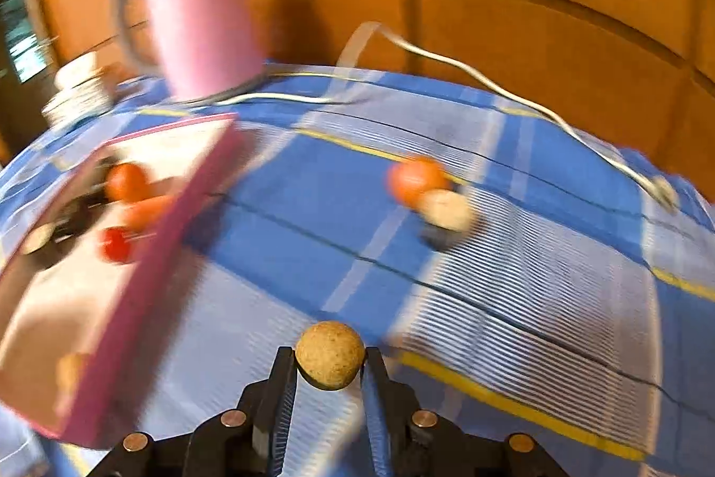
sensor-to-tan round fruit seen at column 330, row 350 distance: 11.0 centimeters
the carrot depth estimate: 20.8 centimeters
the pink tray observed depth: 17.8 centimeters
